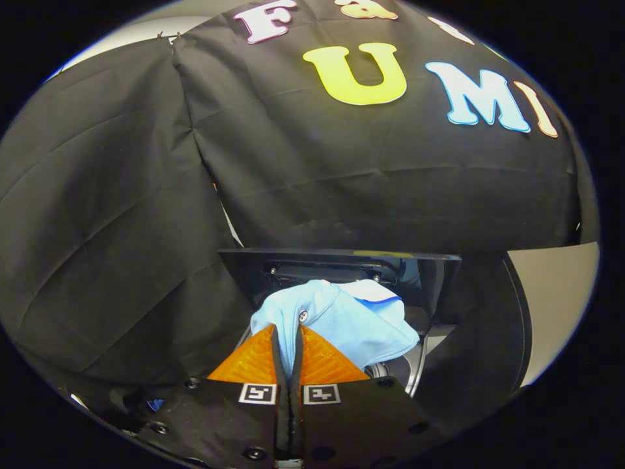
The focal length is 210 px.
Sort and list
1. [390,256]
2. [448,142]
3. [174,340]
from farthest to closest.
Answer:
1. [174,340]
2. [448,142]
3. [390,256]

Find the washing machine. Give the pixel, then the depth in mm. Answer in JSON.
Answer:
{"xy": [416, 365], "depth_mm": 246}

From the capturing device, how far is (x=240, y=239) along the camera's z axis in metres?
0.827

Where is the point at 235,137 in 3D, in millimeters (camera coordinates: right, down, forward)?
(-253, -385, 622)

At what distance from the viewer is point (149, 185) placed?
51.3 cm

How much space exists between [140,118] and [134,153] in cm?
15.8

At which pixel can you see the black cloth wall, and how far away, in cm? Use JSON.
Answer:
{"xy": [130, 195], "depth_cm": 46.5}

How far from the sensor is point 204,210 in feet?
2.232

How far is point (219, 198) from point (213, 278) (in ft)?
1.131

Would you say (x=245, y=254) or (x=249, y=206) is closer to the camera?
(x=245, y=254)

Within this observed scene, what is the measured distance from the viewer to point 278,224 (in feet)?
2.603

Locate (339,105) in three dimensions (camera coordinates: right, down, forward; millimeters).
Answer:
(99, -481, 569)

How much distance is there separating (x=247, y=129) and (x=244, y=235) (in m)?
0.463

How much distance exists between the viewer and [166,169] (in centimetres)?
55.2

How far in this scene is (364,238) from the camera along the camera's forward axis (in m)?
0.791

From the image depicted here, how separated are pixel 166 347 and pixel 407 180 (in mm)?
1133

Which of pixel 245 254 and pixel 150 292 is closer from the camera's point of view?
pixel 245 254

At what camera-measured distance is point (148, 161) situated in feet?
1.617

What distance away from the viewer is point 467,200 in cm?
60.8
